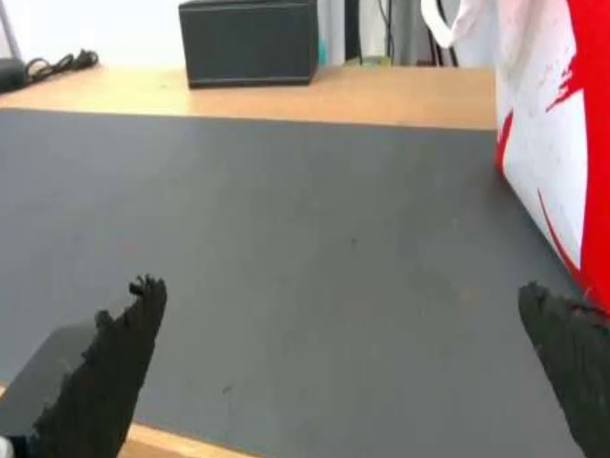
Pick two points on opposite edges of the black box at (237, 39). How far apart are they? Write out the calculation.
Physical size ≈ 21.1 cm
Edge pixels: (183, 42), (318, 35)
Apparent size = √((318 - 183)² + (42 - 35)²) = 135 px
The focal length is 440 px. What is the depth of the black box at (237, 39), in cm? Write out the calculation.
Depth = focal length · physical size / apparent size = 440 · 21.1 / 135 = 68.8 cm
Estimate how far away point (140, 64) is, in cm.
88.1
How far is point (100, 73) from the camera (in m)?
0.84
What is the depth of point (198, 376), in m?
0.26
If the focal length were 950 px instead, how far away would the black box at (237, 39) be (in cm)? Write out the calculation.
Depth = focal length · physical size / apparent size = 950 · 21.1 / 135 = 148.5 cm
